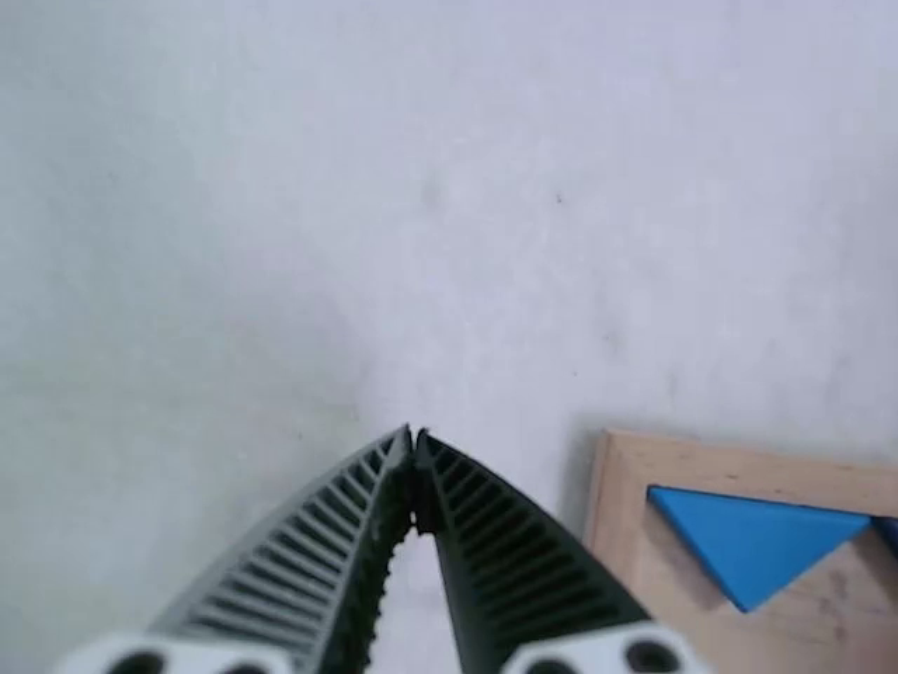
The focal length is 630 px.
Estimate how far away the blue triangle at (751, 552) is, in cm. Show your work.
True size: about 2.3 cm
Endpoints: (744, 611), (759, 500)
Apparent size = sqrt((759 - 744)^2 + (611 - 500)^2) = 112 px
Distance = focal length * true size / apparent size = 630 * 2.3 / 112 = 12.9 cm
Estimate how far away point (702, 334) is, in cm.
14.0
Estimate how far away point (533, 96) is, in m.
0.14
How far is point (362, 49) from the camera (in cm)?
13.9
